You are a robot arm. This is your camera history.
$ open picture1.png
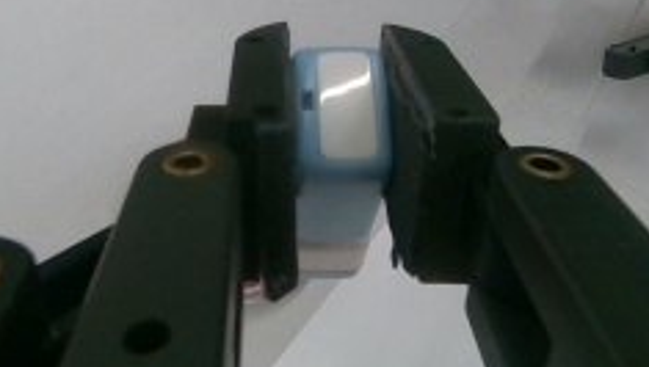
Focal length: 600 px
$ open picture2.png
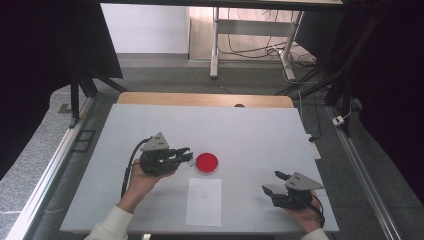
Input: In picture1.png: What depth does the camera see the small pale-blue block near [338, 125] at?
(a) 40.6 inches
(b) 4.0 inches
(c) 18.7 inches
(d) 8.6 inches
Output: (b)
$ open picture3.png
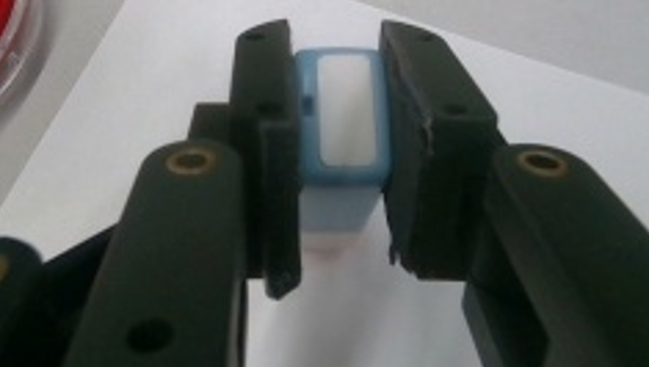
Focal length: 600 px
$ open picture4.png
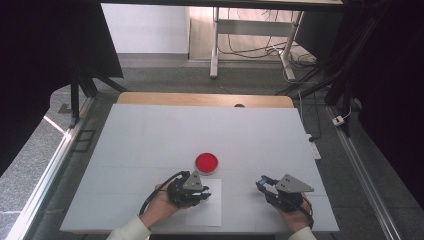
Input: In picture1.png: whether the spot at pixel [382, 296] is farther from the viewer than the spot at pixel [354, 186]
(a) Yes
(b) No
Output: (a)
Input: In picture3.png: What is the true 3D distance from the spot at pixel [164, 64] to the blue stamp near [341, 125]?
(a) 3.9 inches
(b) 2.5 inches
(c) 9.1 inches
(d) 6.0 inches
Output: (b)
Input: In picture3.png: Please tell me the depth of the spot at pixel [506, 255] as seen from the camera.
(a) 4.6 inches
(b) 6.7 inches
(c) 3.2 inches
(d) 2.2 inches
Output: (c)
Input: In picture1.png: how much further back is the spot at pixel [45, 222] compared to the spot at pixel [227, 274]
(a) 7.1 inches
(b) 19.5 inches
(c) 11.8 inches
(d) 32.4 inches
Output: (a)
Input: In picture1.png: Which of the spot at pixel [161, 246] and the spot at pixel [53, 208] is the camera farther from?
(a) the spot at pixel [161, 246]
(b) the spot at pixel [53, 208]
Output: (b)
